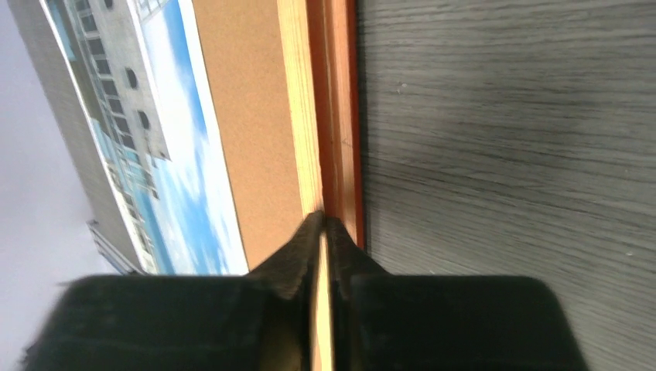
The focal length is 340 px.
What depth would a depth sensor at the camera report for the spot at pixel x=167, y=192? Tell me briefly. 31.6cm, roughly.
What depth would a depth sensor at the camera report for the spot at pixel x=261, y=104? Tell me briefly. 17.8cm, roughly.
What depth would a depth sensor at the camera report for the spot at pixel x=553, y=90? Tell me briefly. 9.6cm, roughly.
What depth would a depth sensor at the camera report for the spot at pixel x=379, y=76? Tell me briefly. 13.2cm, roughly.
What depth would a depth sensor at the camera report for the spot at pixel x=169, y=119? Tell me briefly. 25.7cm, roughly.
What depth would a depth sensor at the camera report for the spot at pixel x=383, y=31? Tell me briefly. 12.4cm, roughly.
What is the depth value of the spot at pixel x=577, y=123? Answer in a sentence. The camera is 9.5cm from the spot at pixel x=577, y=123.
